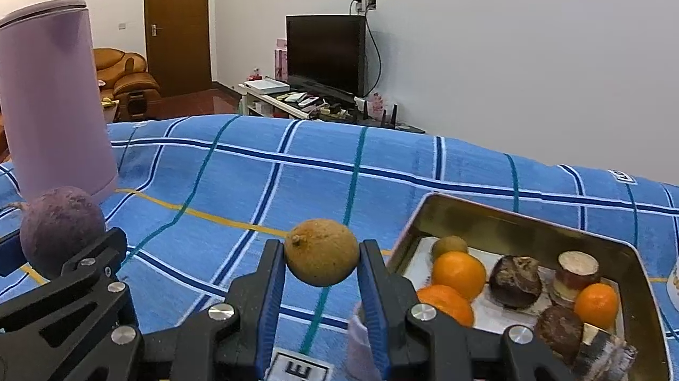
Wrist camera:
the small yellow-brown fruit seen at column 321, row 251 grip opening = 26 millimeters.
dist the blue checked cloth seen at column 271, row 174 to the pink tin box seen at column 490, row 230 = 211 millimeters.
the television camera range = 1869 millimeters.
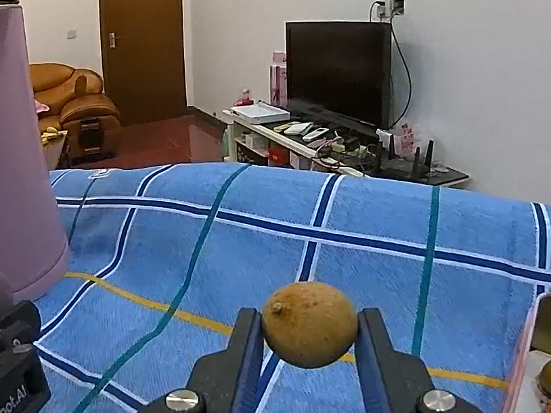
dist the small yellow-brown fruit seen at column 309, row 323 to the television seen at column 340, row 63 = 1843 millimeters.
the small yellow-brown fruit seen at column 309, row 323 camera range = 108 millimeters.
